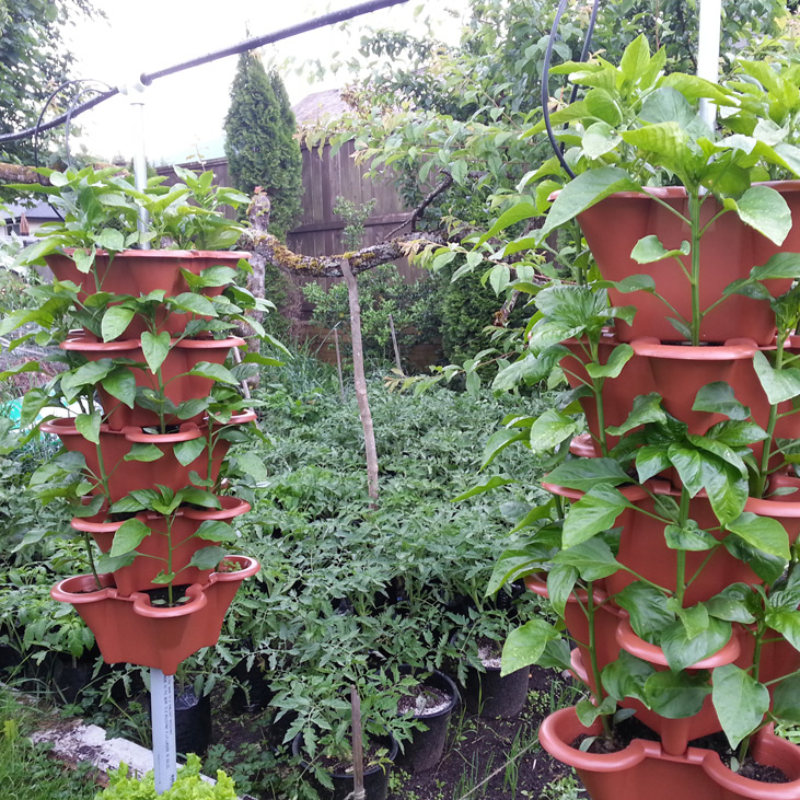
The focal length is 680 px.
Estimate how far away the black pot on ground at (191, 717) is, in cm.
213.3
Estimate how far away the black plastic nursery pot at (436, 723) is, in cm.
205.5
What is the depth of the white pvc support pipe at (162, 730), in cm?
151.2
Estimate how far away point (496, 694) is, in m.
2.340
